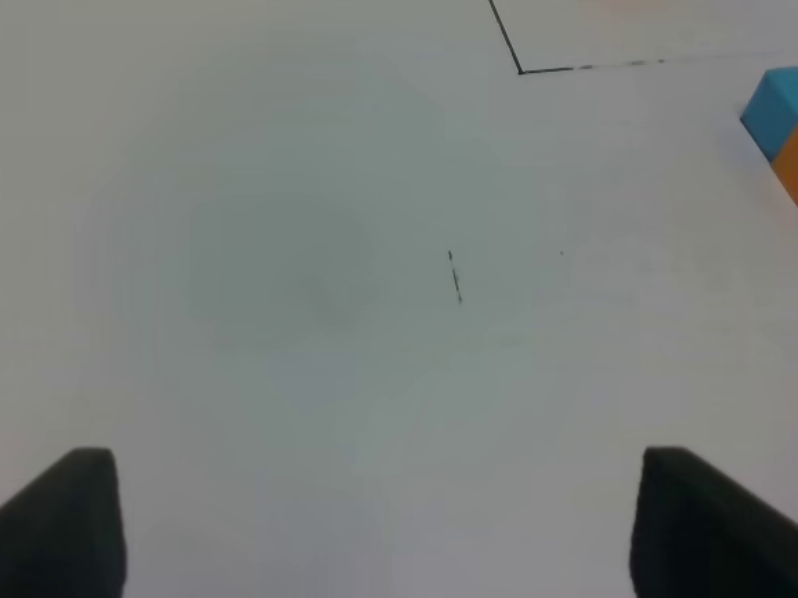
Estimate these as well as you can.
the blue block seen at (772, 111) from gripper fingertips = 44.6 cm
